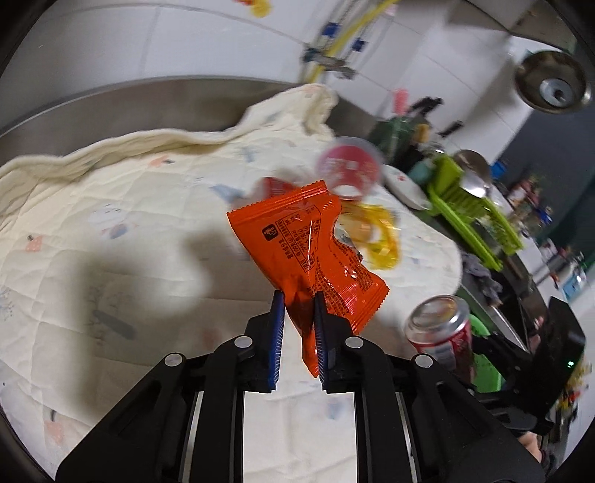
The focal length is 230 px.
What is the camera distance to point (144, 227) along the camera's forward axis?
0.195 meters

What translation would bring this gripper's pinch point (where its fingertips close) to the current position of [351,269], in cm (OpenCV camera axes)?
(3.4, -1.5, 1.5)

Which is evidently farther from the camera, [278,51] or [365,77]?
[365,77]

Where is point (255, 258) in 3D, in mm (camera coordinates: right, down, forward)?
(-23, 10, 121)

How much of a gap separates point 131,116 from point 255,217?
0.251m

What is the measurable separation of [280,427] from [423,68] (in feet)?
3.512

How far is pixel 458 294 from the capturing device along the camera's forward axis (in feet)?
1.519

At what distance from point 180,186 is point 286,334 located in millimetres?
211

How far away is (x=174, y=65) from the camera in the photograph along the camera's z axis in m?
0.209

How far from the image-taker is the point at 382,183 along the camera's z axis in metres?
0.577

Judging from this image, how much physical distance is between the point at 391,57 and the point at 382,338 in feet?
2.470

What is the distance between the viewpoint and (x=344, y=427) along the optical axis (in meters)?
0.154

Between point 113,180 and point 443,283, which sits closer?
point 113,180

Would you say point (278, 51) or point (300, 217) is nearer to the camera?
point (300, 217)

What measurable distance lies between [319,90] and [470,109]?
66.2 cm

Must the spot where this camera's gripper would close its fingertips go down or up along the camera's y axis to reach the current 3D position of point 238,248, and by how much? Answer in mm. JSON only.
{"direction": "up", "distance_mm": 26}

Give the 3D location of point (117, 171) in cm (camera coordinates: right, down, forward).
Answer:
(-22.7, -8.5, 21.0)

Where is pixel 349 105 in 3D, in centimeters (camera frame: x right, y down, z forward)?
(16.3, -43.7, 64.0)

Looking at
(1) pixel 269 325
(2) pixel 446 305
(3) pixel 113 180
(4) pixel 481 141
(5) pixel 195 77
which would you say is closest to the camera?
(1) pixel 269 325

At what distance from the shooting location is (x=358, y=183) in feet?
0.899

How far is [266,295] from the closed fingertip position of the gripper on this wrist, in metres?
0.092

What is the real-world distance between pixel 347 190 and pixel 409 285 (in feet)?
0.605

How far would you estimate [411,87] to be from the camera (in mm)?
679

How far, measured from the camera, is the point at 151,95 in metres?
0.205

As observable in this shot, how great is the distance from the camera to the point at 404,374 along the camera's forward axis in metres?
0.065

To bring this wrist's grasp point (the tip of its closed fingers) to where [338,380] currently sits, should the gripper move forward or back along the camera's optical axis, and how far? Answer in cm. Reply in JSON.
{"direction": "back", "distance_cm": 6.7}

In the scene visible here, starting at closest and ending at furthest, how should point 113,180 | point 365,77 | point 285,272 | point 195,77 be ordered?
point 285,272
point 113,180
point 195,77
point 365,77
